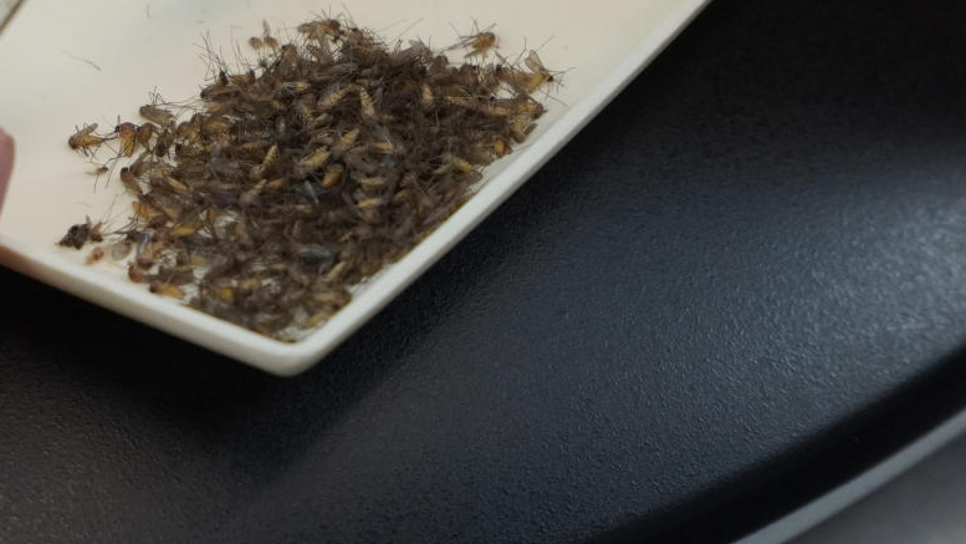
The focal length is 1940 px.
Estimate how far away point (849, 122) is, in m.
0.195
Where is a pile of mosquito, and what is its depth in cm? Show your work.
Location: (306, 171)
Edges: (65, 245), (551, 74)
Apparent span = √((551 - 65)² + (245 - 74)²) = 515 px
Actual span ≈ 4.7 cm
Depth = focal length · actual span / apparent span = 1940 · 4.7 / 515 = 17.7 cm
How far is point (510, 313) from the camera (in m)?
0.184
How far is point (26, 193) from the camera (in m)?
0.182
